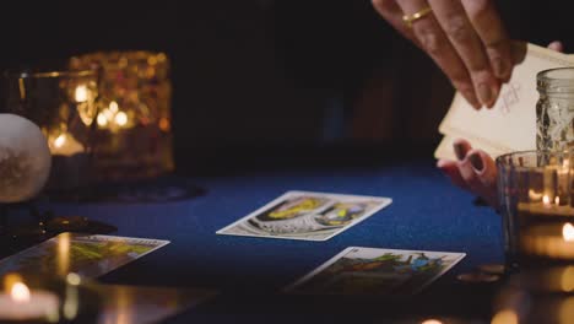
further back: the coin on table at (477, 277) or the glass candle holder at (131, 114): the glass candle holder
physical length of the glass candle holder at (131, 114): 11.2 centimetres
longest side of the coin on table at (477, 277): 2.7 centimetres
